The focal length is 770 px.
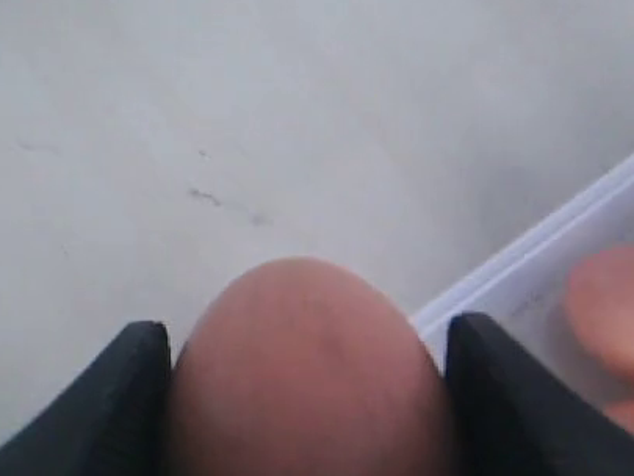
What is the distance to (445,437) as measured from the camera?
10.5cm

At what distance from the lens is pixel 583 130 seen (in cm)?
29.0

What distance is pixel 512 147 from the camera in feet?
0.953

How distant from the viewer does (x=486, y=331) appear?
0.110m

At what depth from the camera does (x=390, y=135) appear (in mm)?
297

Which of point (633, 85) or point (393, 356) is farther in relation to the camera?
point (633, 85)

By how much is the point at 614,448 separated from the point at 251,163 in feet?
0.753

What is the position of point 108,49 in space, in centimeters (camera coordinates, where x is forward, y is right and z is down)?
(32.4, -9.0, -8.1)

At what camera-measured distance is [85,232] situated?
296 mm

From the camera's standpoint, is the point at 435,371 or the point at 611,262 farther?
the point at 611,262

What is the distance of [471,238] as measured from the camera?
28.0 cm

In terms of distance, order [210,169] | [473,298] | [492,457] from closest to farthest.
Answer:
[492,457] → [473,298] → [210,169]

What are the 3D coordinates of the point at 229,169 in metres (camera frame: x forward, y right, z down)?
(0.300, -0.034, -0.027)

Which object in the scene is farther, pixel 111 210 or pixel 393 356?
pixel 111 210

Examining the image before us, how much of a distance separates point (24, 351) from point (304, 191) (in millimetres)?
117

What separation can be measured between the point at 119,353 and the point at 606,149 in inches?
9.04

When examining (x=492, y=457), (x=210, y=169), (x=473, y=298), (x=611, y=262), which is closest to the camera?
(x=492, y=457)

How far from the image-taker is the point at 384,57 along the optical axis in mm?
309

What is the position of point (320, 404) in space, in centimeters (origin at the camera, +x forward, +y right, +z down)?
(9.7, 0.0, 2.0)

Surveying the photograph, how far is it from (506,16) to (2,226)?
8.58 inches

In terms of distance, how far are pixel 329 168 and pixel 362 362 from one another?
198mm

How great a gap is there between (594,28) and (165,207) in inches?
7.21

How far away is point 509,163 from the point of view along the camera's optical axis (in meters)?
0.288
